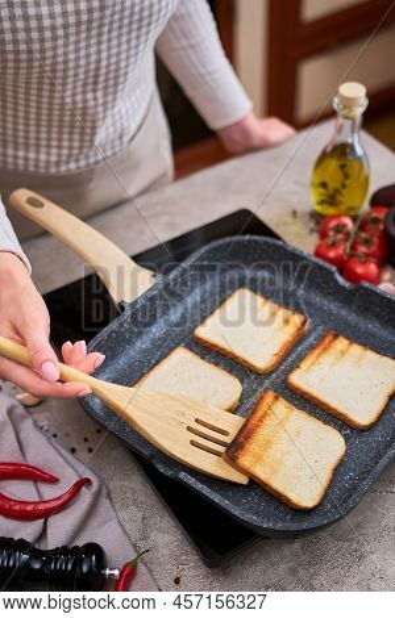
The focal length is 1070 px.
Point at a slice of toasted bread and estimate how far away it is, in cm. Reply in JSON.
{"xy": [287, 451], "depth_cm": 107.7}
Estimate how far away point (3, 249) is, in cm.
108.8
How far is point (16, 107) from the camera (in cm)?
124.9
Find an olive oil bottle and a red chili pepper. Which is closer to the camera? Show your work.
Olive oil bottle: pixel (342, 158), depth ≈ 131.4 cm
Red chili pepper: pixel (128, 573), depth ≈ 102.6 cm
Compare the depths: 102.6 < 131.4
Closer: red chili pepper
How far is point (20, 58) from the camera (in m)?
1.17
